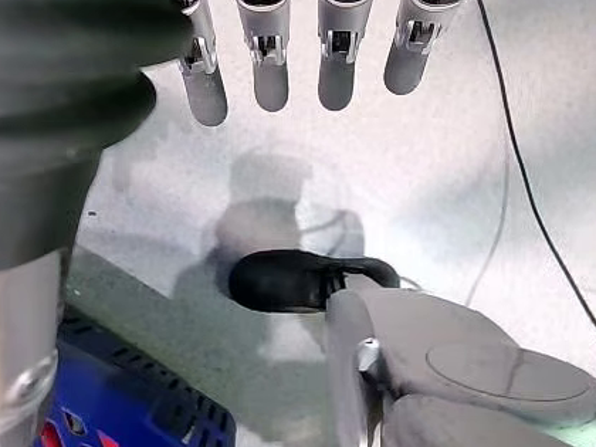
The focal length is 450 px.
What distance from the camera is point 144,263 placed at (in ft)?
1.741

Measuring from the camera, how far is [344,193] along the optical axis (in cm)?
54.4

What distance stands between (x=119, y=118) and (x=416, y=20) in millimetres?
107

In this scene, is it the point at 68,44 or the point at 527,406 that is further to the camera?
the point at 527,406

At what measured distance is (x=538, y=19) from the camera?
52.7 centimetres

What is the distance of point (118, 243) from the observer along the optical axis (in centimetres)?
52.8

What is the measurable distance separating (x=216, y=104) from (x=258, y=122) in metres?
0.361

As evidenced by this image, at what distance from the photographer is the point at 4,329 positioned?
0.221ft

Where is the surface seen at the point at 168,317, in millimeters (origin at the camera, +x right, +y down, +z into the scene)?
(-154, 111, 534)

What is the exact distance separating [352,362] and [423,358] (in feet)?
0.110

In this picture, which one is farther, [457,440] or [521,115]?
[521,115]

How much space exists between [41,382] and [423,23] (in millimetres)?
134

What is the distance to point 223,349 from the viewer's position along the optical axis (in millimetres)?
538

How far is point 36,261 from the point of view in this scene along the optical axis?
0.214 ft

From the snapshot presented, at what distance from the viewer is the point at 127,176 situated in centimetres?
52.6

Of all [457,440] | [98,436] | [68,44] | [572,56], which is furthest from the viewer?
[572,56]

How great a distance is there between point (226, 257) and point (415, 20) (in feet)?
1.429

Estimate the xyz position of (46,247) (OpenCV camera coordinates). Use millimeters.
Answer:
(-37, 3, 66)

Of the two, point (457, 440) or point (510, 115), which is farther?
point (510, 115)

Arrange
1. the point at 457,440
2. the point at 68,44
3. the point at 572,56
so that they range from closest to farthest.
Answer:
the point at 68,44
the point at 457,440
the point at 572,56

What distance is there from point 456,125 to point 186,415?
16.89 inches

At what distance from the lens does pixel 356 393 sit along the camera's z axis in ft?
0.633

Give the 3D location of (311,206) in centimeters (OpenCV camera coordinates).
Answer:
(1.6, -2.1, 54.3)
